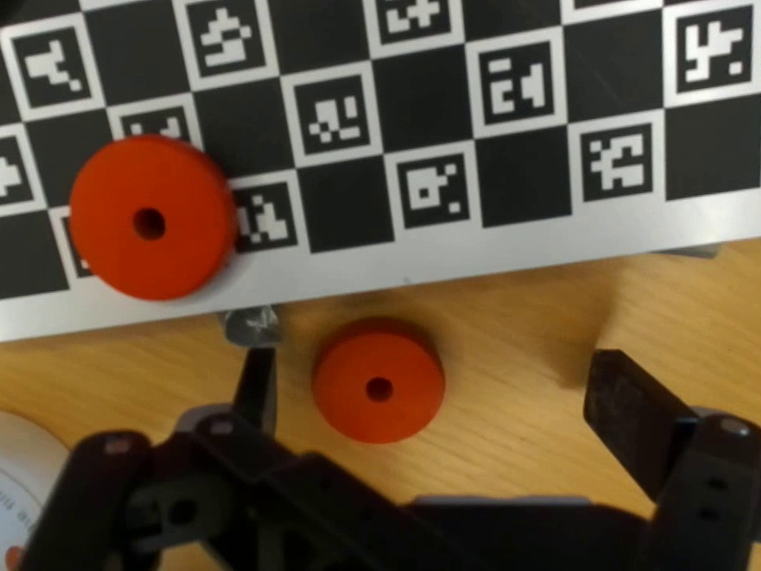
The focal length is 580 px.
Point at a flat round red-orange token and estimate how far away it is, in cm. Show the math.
Pixel: (361, 388)
Endpoints: (311, 380), (445, 380)
Apparent size = 445 - 311 = 134 px
True size ≈ 3.6 cm
Distance = focal length * true size / apparent size = 580 * 3.6 / 134 = 15.6 cm
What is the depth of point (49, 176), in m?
0.14
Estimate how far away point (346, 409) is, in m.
0.16
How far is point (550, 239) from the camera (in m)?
0.13
